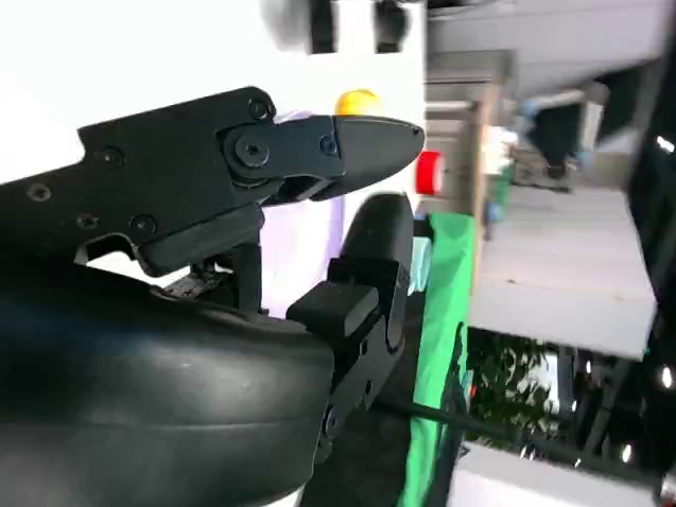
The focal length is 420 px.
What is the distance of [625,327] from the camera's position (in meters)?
2.557

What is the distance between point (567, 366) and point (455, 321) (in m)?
4.414

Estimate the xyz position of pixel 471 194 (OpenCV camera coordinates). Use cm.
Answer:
(65.7, -29.0, 204.6)

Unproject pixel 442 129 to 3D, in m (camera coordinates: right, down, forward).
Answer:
(0.498, -0.594, 1.996)

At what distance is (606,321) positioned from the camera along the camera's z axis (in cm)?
259.4

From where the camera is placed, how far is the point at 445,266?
44.72 inches

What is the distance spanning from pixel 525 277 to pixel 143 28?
111.62 inches

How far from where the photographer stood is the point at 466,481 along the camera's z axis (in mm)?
2115

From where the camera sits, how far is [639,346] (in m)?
2.584

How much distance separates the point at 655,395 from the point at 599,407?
76.3cm

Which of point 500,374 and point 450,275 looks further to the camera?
point 500,374

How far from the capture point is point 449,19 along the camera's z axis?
2.391 meters

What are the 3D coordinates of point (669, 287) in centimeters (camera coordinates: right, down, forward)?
(309.2, 32.3, 383.6)

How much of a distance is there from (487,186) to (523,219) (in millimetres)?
1231

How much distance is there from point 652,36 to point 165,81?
288.5 cm

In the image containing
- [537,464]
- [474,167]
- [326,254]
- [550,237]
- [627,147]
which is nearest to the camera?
[326,254]

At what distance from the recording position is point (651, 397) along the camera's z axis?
14.029 feet

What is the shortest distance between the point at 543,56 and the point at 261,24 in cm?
258.3

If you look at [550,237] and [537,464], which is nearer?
[537,464]

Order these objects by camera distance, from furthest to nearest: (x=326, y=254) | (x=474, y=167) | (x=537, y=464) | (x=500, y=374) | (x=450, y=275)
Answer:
(x=500, y=374), (x=537, y=464), (x=474, y=167), (x=450, y=275), (x=326, y=254)

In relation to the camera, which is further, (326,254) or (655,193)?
(655,193)

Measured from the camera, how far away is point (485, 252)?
292.9 centimetres

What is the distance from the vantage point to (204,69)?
27.6 cm
